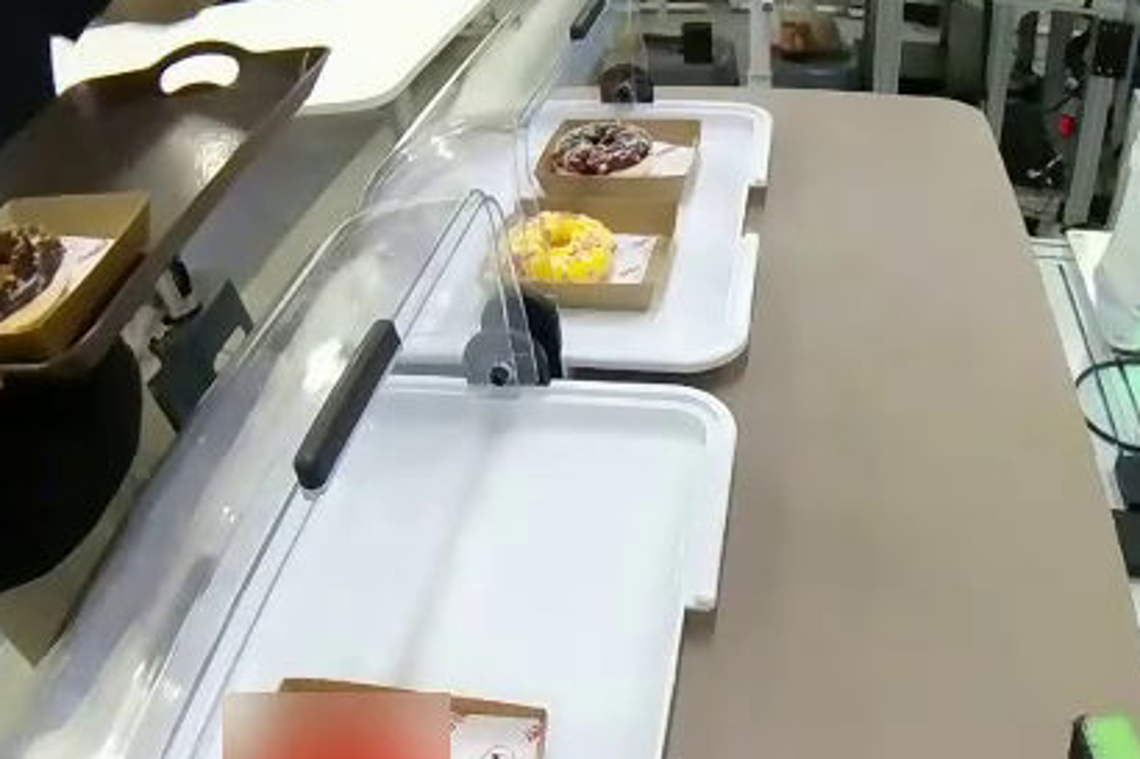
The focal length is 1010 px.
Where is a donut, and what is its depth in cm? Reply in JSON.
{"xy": [599, 148], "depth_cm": 89.6}
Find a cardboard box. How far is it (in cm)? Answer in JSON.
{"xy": [115, 218], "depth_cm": 52.8}
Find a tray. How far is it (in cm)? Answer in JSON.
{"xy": [437, 540], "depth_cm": 58.8}
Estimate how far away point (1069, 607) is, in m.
0.555
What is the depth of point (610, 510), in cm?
60.4
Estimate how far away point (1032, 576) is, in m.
0.573
